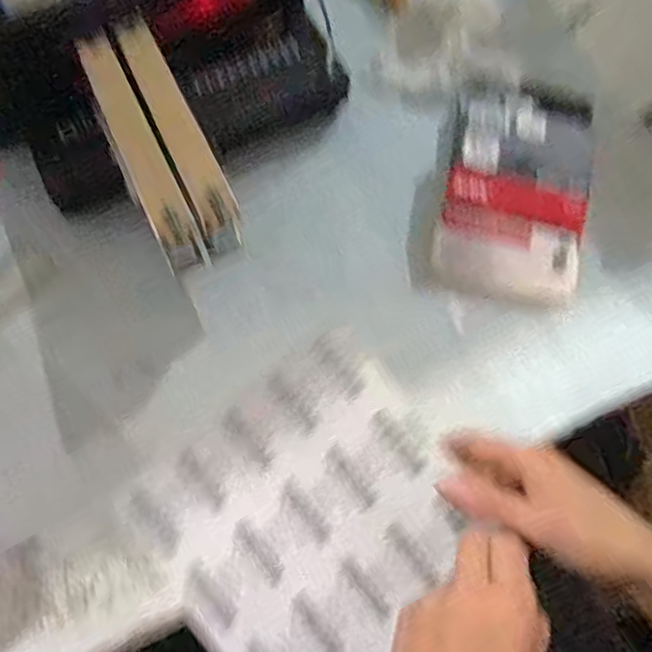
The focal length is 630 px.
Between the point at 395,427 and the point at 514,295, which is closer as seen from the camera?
the point at 395,427

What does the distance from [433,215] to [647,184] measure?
22.8 cm

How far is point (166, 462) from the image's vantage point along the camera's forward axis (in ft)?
1.379

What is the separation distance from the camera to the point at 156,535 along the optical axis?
0.414 meters

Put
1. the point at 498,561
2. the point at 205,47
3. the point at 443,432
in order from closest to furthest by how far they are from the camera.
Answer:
the point at 498,561 → the point at 443,432 → the point at 205,47

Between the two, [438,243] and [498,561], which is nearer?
[498,561]

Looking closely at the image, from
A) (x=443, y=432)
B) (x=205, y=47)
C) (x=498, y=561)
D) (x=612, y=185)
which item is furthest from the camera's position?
(x=612, y=185)

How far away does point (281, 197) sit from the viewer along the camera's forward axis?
0.503m

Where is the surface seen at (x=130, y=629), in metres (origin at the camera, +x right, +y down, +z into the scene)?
(-0.125, 0.192, 0.409)

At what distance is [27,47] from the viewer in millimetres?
429

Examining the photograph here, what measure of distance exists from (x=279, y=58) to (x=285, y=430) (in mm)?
304

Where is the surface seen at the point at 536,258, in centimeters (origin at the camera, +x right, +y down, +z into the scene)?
(15.4, -5.1, 47.8)

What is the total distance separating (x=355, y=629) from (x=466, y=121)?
0.369 meters

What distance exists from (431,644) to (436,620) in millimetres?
10

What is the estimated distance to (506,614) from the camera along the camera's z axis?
31.8 centimetres

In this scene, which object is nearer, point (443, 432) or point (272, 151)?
point (443, 432)

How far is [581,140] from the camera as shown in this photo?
491mm

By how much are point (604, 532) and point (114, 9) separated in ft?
1.538

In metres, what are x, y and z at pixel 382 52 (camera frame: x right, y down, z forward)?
(0.051, -0.249, 0.556)

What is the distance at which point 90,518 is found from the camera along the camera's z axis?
1.363 feet

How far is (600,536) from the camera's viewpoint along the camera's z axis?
1.176ft

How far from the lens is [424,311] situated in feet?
1.617

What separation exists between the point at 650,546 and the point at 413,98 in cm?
37.4
